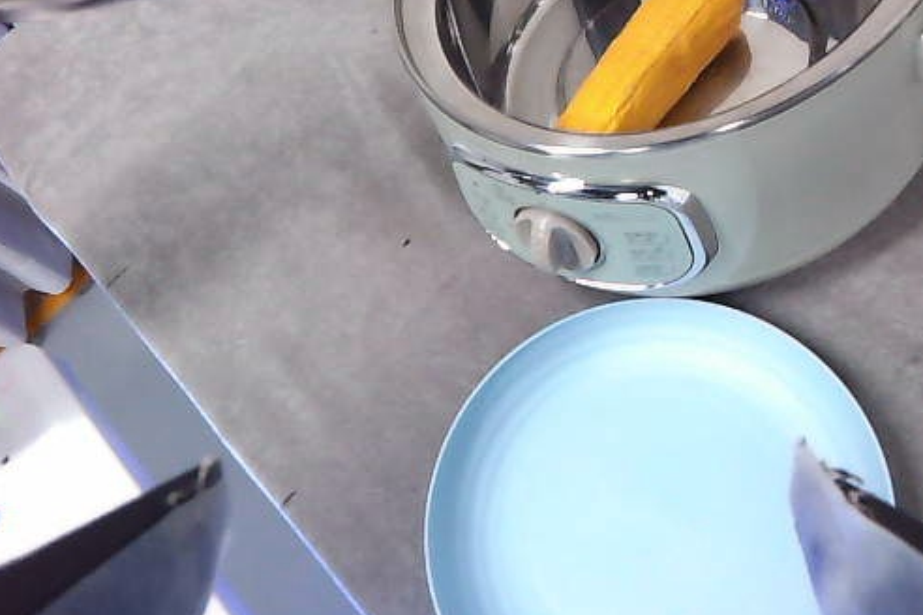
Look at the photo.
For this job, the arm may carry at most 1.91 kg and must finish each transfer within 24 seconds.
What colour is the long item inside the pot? Yellow-orange
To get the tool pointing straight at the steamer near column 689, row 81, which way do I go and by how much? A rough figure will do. 0.08 m to the right and 0.03 m up in the gripper's frame.
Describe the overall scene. A round electric pot with a dial on its front sits on a grey surface, with a long item inside it. An empty round plate lies in front of the pot. The gripper's two jaws show at the bottom, and part of some pale equipment is at the left edge.
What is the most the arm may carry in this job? 1.91 kg
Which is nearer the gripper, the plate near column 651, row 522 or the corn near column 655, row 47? Closer one's the plate.
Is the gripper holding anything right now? No, the gripper's jaws are open with nothing held between them.
